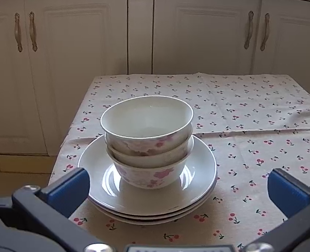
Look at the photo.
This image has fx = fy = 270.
Q: Is the cherry-print cloth at [256, 123] or is the spot at pixel [65, 151] the farther one from the camera?
A: the cherry-print cloth at [256, 123]
Q: What depth does the camera see the spot at pixel [137, 229] at? Measure in metres. No need to be exact.
A: 0.31 m
Q: Estimate the camera's range to the spot at pixel [237, 16]. Measure in metres. No need to be exact.
A: 0.88 m
Q: How far away from the viewer does the spot at pixel [27, 12] sit? Measure in metres. No need to be exact.
A: 0.82 m
Q: At what distance from the camera does the spot at pixel [29, 14] appear? Measure in metres. No need to be exact.
A: 0.83 m
Q: From the camera, how far is the spot at pixel [55, 29]? Measure in metres. No need to be exact.
A: 0.86 m
Q: depth from camera for the spot at pixel [276, 220]
Measure in metres. No need to be exact.
A: 0.31 m
Q: Any idea how far the cherry-print cloth at [256, 123] is from the spot at pixel [137, 229]? Measure in metres. No need to be exact.
A: 0.33 m
